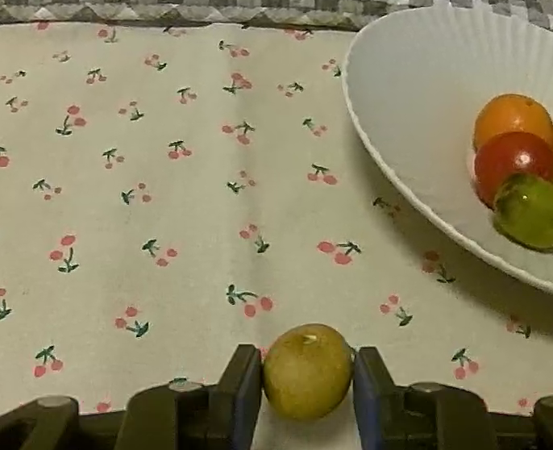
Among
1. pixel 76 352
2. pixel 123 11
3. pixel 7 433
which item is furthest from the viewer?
pixel 123 11

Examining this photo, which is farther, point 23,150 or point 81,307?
point 23,150

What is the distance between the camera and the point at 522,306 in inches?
9.53

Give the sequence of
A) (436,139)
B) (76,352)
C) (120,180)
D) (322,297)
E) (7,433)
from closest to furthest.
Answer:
(7,433)
(76,352)
(322,297)
(120,180)
(436,139)

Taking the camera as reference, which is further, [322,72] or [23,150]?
[322,72]

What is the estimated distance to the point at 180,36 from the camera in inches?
13.13

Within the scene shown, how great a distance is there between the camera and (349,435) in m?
0.195

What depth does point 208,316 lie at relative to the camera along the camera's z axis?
218 mm

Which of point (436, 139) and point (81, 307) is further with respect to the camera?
point (436, 139)

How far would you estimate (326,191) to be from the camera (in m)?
0.272

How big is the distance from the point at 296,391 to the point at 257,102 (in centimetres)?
18.6

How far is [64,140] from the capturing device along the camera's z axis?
26.9 centimetres

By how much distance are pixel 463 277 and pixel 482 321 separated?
0.023 m

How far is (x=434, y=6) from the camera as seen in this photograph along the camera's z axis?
0.358 meters

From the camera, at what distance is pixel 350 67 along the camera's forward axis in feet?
0.885

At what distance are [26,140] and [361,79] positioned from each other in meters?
0.161

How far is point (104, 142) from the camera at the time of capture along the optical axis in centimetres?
27.1

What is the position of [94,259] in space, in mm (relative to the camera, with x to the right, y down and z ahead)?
(-71, 13, 228)

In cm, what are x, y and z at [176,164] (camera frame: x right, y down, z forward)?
(-4.5, -2.7, 26.7)

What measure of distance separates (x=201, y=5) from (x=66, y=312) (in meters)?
0.206

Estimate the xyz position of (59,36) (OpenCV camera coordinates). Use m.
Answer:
(-0.127, -0.108, 0.320)

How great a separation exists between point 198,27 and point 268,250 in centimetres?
16.6

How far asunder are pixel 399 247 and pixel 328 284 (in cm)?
4.0
